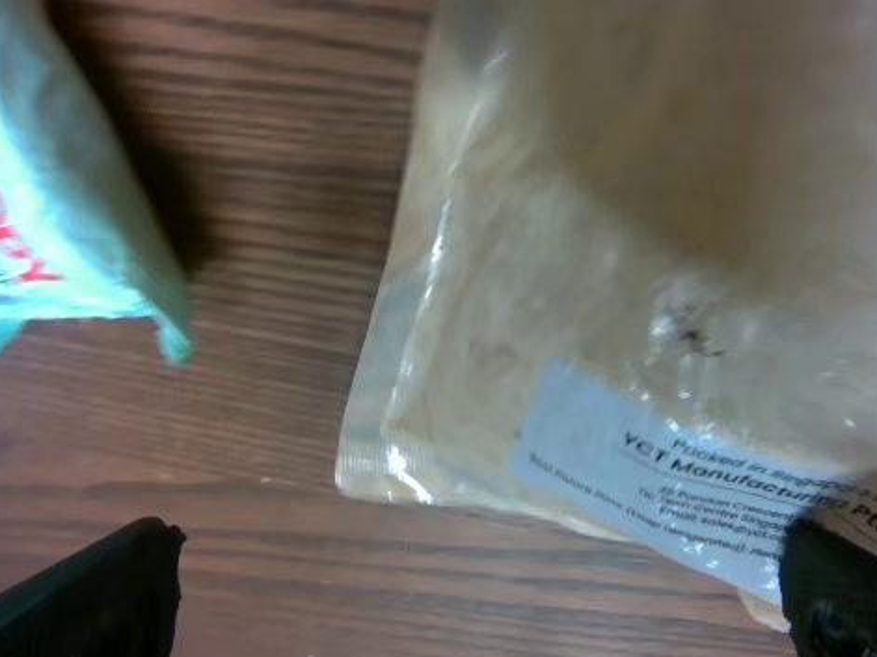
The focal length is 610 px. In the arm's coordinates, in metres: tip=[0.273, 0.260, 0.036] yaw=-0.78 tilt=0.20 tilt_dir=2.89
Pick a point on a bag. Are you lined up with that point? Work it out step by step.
Bag: at (34, 242)
Spot straight below the gripper: (525, 406)
Offset right in the picture: about -0.078 m
Offset up in the picture: about 0.041 m
Picture right, in the arm's axes = (cos(yaw), sin(yaw)) = (cos(-0.78), sin(-0.78)) = (0.711, -0.703)
Picture up, in the arm's axes = (-sin(yaw), cos(yaw)) = (0.703, 0.711)
Move = offset right * picture right + offset up * picture up = -0.078 * (0.711, -0.703) + 0.041 * (0.703, 0.711) = (-0.027, 0.084) m
Goal = tip + move = (0.273, 0.260) + (-0.027, 0.084) = (0.246, 0.344) m
Length of the move = sqrt((-0.027)^2 + 0.084^2) = 0.088 m
Lined up (within 0.02 m)? 0.088 >= 0.02, so no
